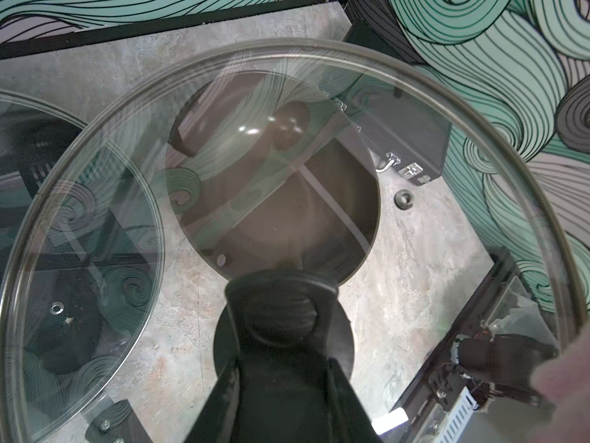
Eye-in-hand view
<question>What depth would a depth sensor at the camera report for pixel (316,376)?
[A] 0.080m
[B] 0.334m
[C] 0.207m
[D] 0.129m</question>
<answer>A</answer>
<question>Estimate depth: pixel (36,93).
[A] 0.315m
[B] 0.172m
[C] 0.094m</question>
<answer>A</answer>
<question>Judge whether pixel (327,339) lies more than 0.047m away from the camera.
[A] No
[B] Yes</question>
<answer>B</answer>
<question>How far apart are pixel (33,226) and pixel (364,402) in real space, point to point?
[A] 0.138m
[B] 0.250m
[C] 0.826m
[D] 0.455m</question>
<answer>D</answer>
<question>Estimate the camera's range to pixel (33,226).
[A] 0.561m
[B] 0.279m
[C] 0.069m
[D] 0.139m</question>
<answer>D</answer>
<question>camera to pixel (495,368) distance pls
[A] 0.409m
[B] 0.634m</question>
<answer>A</answer>
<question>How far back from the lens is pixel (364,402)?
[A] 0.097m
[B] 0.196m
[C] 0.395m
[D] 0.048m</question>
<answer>C</answer>
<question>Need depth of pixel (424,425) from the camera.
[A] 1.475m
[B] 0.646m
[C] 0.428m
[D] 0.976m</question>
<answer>C</answer>
